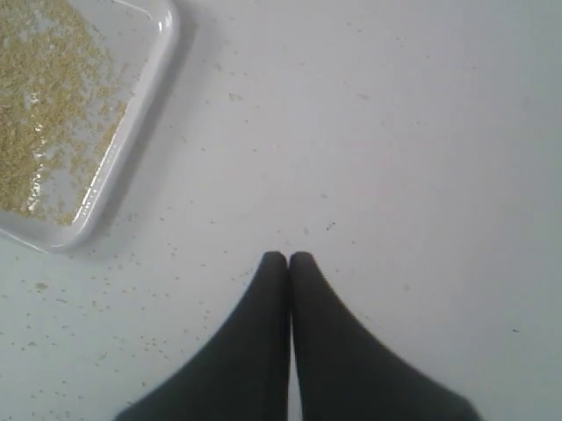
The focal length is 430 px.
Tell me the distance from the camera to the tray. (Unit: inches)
Somewhere near 12.0 inches.
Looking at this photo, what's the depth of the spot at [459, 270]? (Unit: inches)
About 11.8 inches.
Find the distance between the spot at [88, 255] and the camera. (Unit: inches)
Looks like 11.5 inches.
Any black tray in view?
nope
